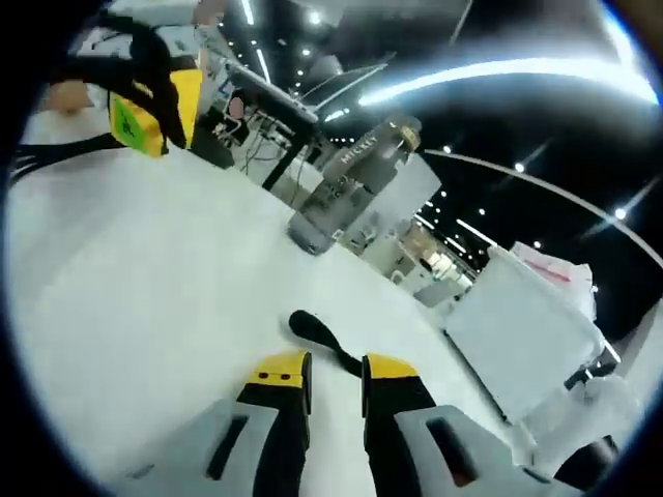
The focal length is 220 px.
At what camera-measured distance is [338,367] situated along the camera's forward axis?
5.74 inches

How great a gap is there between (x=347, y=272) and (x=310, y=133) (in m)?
0.420

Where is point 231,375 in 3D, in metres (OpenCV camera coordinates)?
(-0.053, 0.061, 0.082)

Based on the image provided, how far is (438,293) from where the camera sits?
1658 millimetres

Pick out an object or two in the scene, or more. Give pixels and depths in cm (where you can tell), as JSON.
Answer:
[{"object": "white desktop", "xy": [125, 290]}, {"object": "strap", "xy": [316, 332], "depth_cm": 14.4}]

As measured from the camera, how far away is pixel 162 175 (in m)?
0.153

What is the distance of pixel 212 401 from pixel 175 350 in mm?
28

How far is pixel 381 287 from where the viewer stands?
0.436m

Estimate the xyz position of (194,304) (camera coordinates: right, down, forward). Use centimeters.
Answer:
(-8.2, 3.1, 9.8)

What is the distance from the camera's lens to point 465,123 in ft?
8.575

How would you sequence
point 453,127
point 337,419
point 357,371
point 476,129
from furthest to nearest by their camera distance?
point 453,127
point 476,129
point 357,371
point 337,419

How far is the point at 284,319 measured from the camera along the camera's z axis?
0.150 m

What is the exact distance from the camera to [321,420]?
0.306 feet

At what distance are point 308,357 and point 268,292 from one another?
0.265ft

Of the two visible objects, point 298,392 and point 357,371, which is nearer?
point 298,392

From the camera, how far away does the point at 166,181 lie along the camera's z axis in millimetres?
152

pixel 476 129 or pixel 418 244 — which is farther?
pixel 418 244

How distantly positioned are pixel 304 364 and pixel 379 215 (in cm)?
465.4
